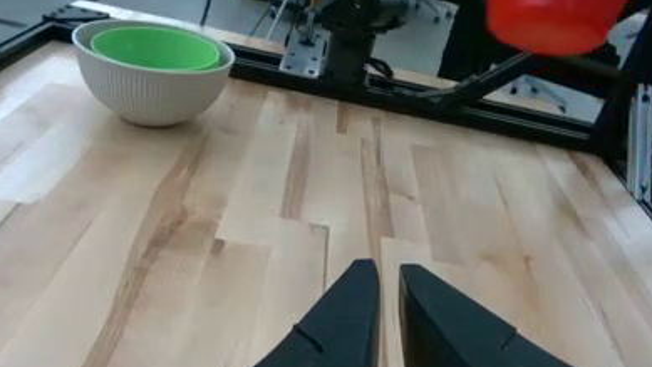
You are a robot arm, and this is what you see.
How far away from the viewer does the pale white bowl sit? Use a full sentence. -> The pale white bowl lies at roughly 48.1 centimetres from the camera.
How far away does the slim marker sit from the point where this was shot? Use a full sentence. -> This image doesn't seem to have a slim marker in it.
